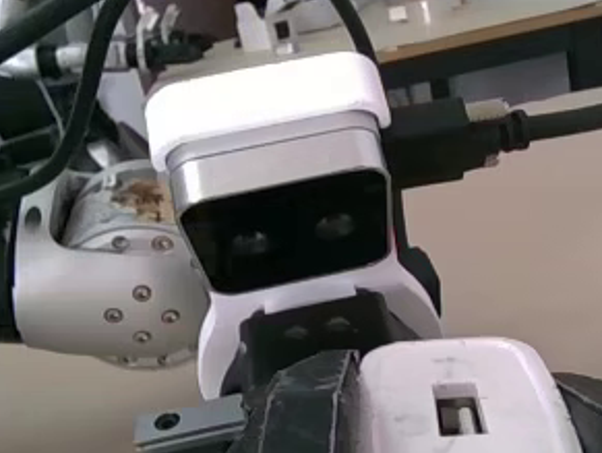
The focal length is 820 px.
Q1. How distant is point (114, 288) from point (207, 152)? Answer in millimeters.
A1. It comes to 103 millimeters.

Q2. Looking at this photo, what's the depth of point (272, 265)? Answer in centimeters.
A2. Roughly 19.2 centimeters from the viewpoint.

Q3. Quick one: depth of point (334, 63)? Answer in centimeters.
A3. Depth: 17.2 centimeters.

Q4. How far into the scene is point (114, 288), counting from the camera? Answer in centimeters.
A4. Its depth is about 25.6 centimeters.

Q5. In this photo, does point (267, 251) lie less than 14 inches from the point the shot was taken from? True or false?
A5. True.

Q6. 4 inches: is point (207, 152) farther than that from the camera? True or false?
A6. True.

